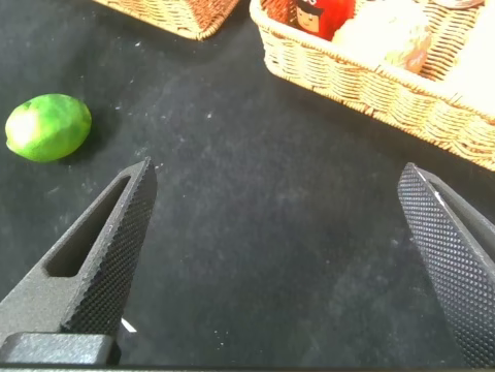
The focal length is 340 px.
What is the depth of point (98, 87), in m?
0.403
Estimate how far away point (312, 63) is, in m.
0.289
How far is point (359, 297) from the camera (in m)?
0.251
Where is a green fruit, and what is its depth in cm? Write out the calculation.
Pixel: (46, 127)
Endpoints: (48, 94), (48, 160)
Span in the image = 160 - 94 = 66 px
Physical span: about 6.7 cm
Distance = focal length * physical span / span in the image = 340 * 6.7 / 66 = 34.5 cm
